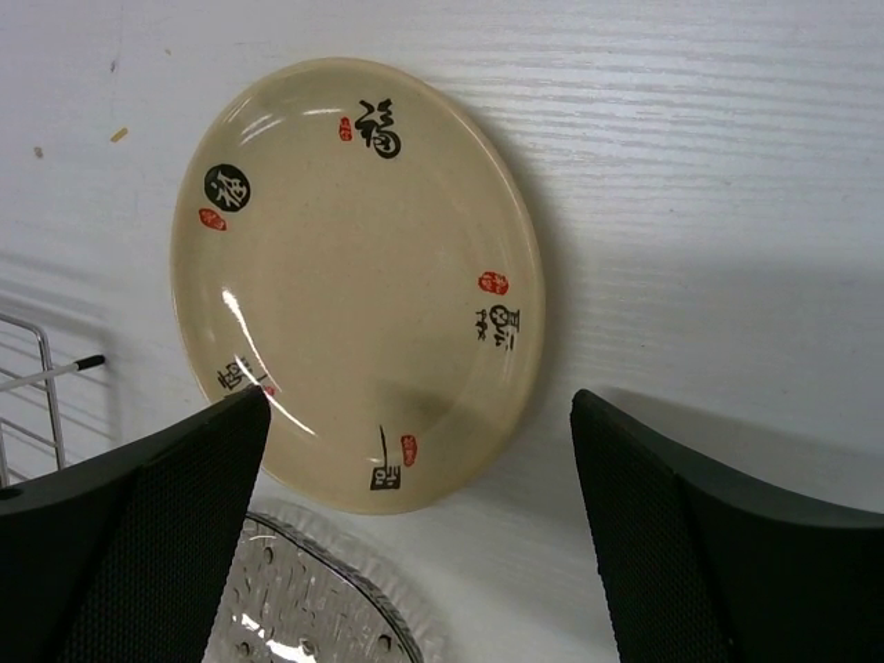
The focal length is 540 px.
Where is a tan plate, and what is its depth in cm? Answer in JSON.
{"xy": [357, 275], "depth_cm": 19.5}
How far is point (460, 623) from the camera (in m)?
0.206
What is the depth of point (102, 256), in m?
0.261
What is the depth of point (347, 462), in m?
0.207
